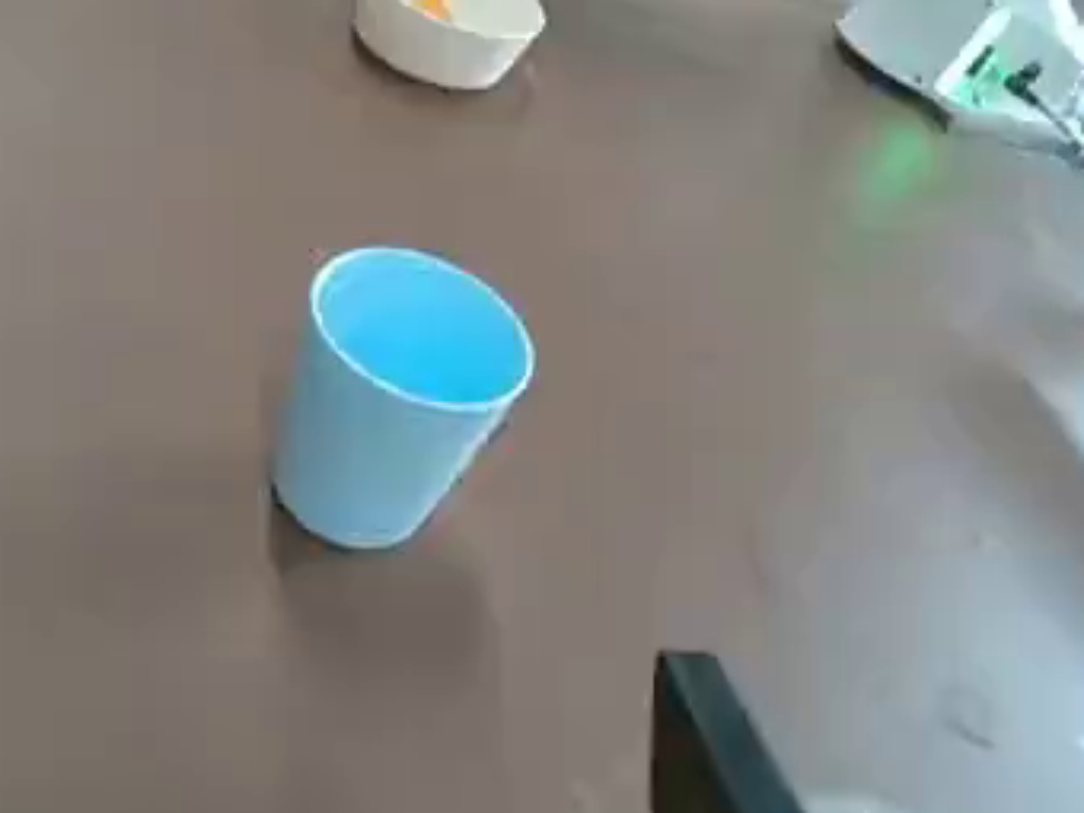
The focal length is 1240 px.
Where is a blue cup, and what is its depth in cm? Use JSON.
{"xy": [393, 409], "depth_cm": 37.2}
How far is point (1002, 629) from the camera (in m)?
0.506
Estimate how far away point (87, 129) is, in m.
0.582
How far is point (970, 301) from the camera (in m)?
0.735
